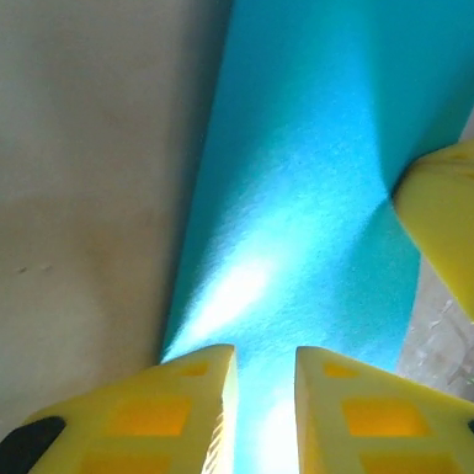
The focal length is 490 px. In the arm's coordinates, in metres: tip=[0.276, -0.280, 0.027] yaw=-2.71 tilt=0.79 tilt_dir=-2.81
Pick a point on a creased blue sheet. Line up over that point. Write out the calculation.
Creased blue sheet: pixel (382, 0)
Where the gripper would land: (223, 333)
Offset right in the image: about 0.039 m
Offset up in the image: about 0.063 m
Image right, in the arm's axes = (cos(yaw), sin(yaw)) = (cos(-2.71), sin(-2.71)) = (-0.908, -0.418)
Image up, in the arm's axes = (-sin(yaw), cos(yaw)) = (0.418, -0.908)
Move = offset right * image right + offset up * image up = 0.039 * (-0.908, -0.418) + 0.063 * (0.418, -0.908) = (-0.009, -0.074) m
Target = tip + move = (0.276, -0.280) + (-0.009, -0.074) = (0.267, -0.354) m
Length of the move = sqrt((-0.009)^2 + (-0.074)^2) = 0.075 m
Already lined up (within 0.02 m)? 0.075 >= 0.02, so no
